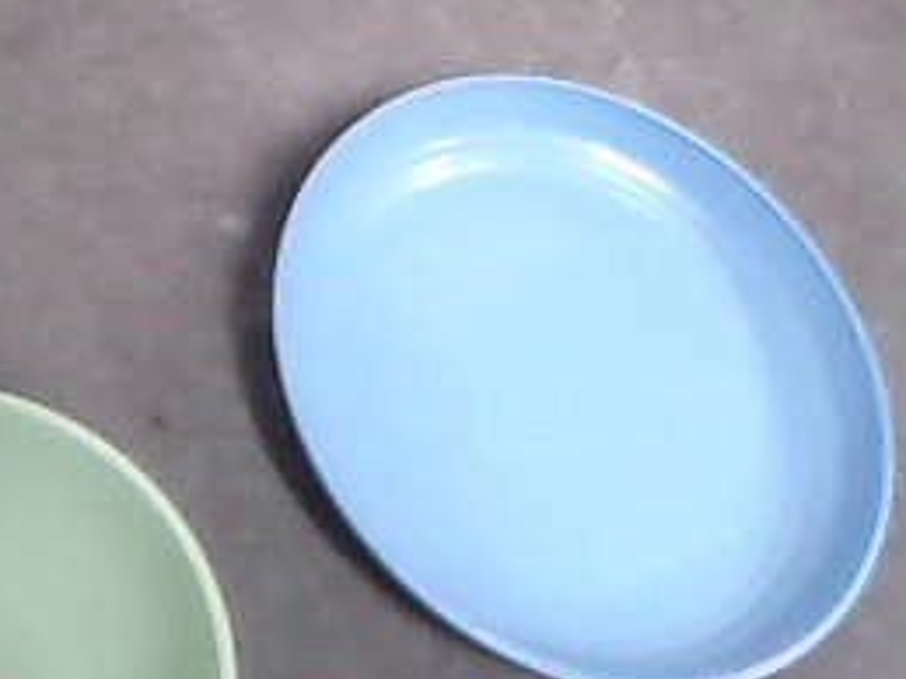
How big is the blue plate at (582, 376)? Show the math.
Real span ≈ 19.9 cm
Edges: (338, 140), (825, 628)
Span in pixels = √((825 - 338)² + (628 - 140)²) = 689 px
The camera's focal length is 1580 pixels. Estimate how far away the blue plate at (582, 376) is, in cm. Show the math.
Depth = focal length · real span / span in pixels = 1580 · 19.9 / 689 = 45.6 cm
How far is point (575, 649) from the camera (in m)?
0.430
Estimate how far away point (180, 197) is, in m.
0.468
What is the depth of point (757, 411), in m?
0.505
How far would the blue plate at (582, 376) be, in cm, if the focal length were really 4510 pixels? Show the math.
Depth = focal length · real span / span in pixels = 4510 · 19.9 / 689 = 130.3 cm
